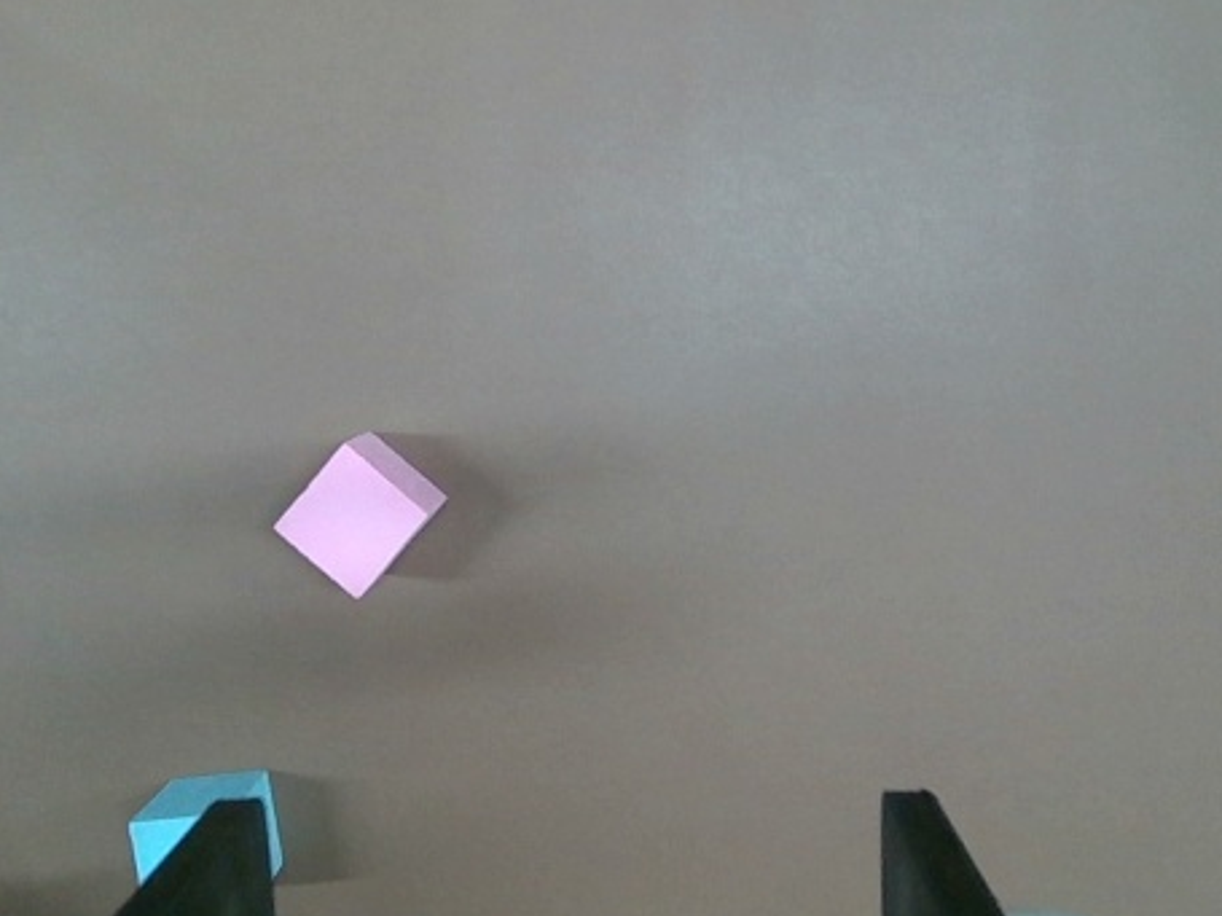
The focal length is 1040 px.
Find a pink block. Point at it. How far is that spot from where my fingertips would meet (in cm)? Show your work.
Where the fingertips would meet: pixel (579, 807), depth ≈ 16.4 cm
Pink block: pixel (363, 506), depth ≈ 54.7 cm
Forward = object depth − fingertip depth = 54.7 − 16.4 = 38.3 cm
Right of the fingertips ≈ -13.9 cm
Down from the fingertips ≈ -1.9 cm
Total distance = √(forward² + right² + down²) = √(38.3² + (-13.9)² + (-1.9)²) = 40.8 cm
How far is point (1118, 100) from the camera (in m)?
0.583
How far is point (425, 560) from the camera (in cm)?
61.3
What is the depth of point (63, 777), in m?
0.627
